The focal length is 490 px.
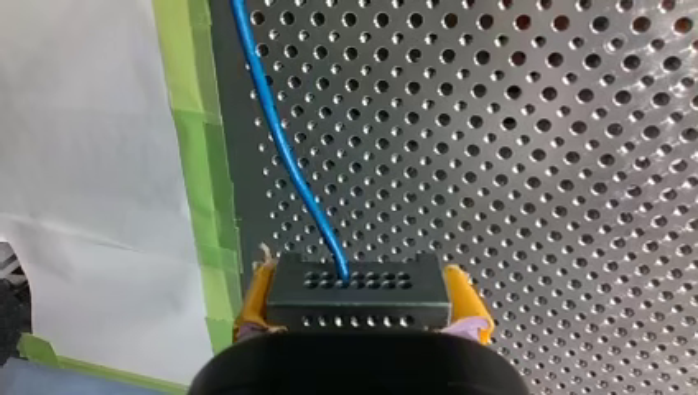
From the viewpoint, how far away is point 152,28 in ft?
1.117

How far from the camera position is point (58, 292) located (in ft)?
1.872

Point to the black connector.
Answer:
[359, 290]

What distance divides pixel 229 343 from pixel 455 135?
12.80 inches

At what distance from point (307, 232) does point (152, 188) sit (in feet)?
0.464

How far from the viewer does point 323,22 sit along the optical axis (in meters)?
0.308

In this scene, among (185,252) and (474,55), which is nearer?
(474,55)

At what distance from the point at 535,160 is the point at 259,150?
19.5 cm

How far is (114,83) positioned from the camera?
37.6 centimetres

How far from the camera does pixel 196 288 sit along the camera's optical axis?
47.5 centimetres

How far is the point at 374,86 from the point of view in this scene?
0.320 metres

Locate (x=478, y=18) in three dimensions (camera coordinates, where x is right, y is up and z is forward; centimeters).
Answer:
(7.2, 11.0, 28.3)

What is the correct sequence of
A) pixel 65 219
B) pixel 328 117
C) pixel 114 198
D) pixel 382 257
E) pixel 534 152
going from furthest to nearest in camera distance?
pixel 65 219 > pixel 114 198 > pixel 382 257 > pixel 328 117 > pixel 534 152

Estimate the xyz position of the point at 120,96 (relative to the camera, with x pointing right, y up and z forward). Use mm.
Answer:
(-177, 88, 382)

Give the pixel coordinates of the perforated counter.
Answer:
(535, 165)

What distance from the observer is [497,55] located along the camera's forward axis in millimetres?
291

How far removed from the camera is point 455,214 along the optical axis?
359 millimetres

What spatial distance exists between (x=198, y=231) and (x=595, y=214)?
1.024ft
